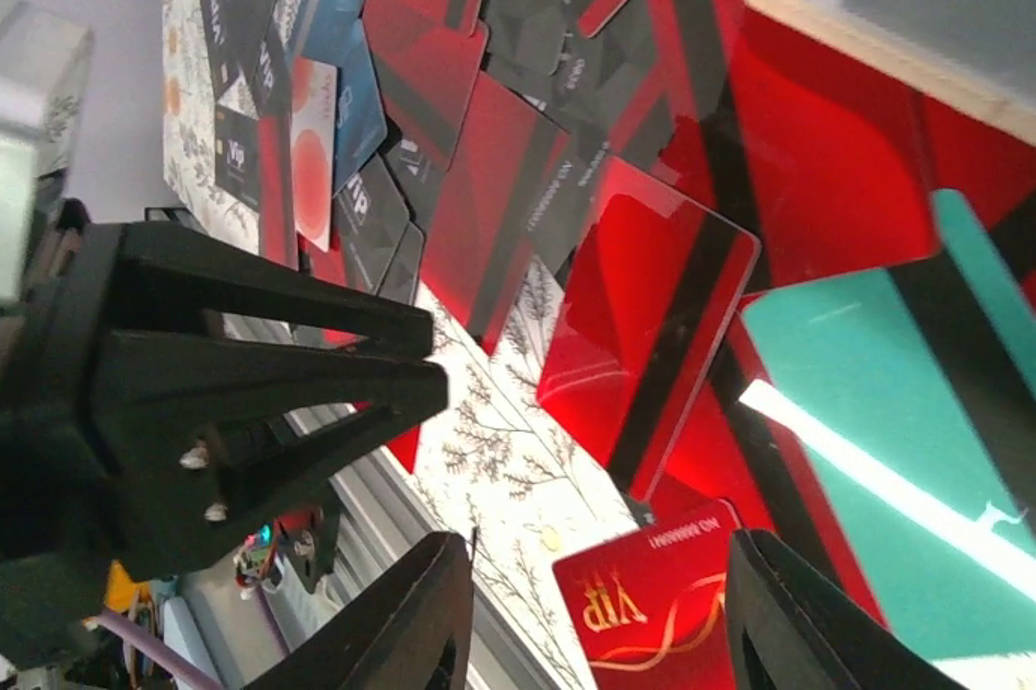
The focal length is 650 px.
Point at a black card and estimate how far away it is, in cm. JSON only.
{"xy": [238, 178], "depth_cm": 40.6}
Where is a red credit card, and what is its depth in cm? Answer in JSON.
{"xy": [663, 260], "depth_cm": 17.0}
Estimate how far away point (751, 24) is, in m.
0.144
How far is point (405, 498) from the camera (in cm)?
29.2
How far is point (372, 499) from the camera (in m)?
0.317
